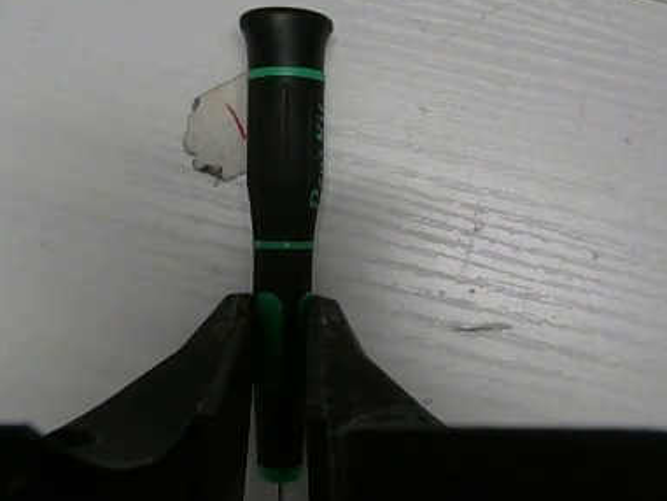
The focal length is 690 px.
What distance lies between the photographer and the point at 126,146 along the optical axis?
0.153 meters

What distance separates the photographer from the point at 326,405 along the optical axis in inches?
3.44

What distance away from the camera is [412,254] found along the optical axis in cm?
15.3

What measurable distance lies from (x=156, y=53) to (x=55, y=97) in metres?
0.025

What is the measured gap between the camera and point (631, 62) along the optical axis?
0.153 m

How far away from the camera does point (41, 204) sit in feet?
0.501

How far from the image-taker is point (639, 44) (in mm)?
153

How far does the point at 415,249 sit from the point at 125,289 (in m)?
0.065

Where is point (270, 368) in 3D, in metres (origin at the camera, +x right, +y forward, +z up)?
(-0.013, 0.141, -0.024)

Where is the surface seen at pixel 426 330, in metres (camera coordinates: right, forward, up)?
(0.020, 0.152, -0.017)

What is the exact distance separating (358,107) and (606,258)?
0.209ft

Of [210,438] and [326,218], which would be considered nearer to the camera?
[210,438]

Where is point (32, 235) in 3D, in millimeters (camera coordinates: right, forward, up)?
(-68, 153, 3)

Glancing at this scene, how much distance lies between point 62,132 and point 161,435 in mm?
100

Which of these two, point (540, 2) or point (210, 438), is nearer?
point (210, 438)

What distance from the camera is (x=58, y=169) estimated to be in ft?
0.501

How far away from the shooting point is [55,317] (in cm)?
15.2

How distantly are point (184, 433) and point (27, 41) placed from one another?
116mm

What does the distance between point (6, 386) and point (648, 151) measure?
0.500 feet

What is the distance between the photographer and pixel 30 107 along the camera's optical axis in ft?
0.502
